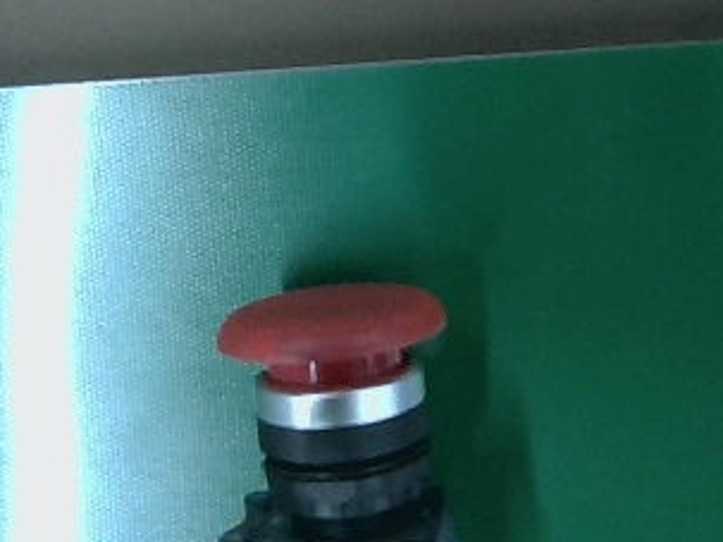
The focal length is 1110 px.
How far from the camera would you say the surface at (468,151) is? Roughly is fine. -> 20 cm
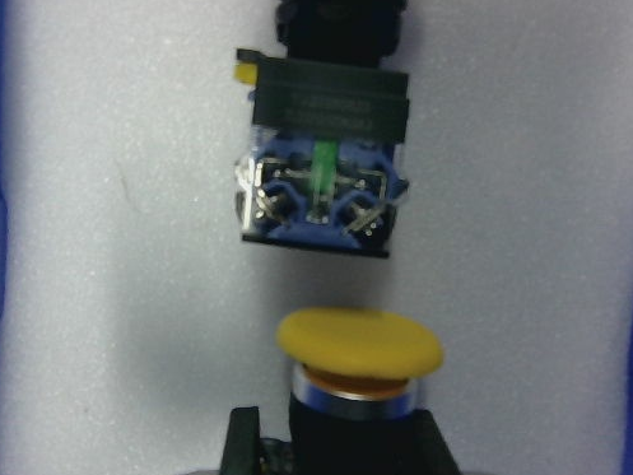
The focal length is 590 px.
How far from the camera would you say the surface at (336,423) is? Roughly is fine. -> 13 cm
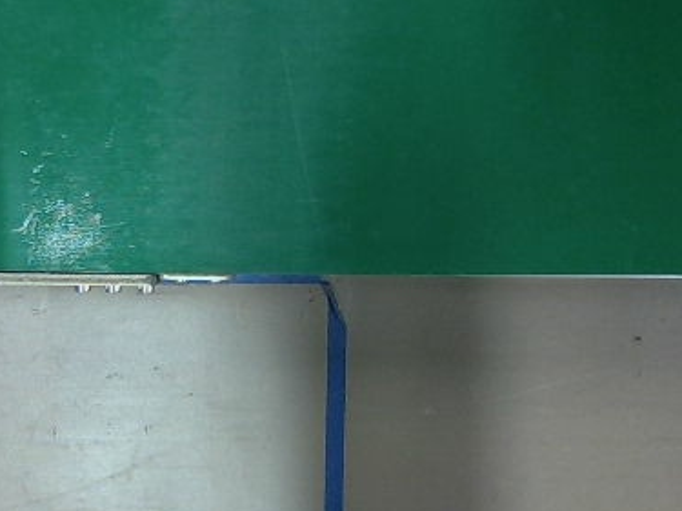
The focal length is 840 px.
How far from the camera would you say the surface at (470,426) is? Roughly is fine. -> 46 cm
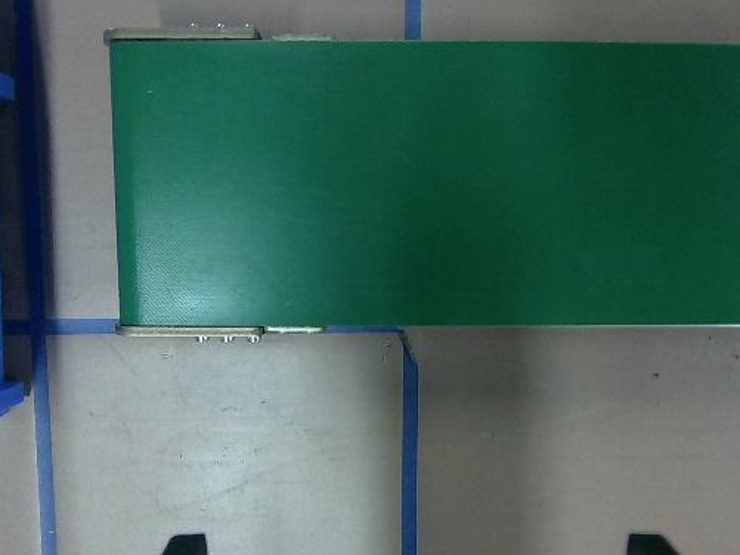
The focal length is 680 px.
How far from the camera would you say the surface at (222,186) is? Roughly is fine. -> 37 cm
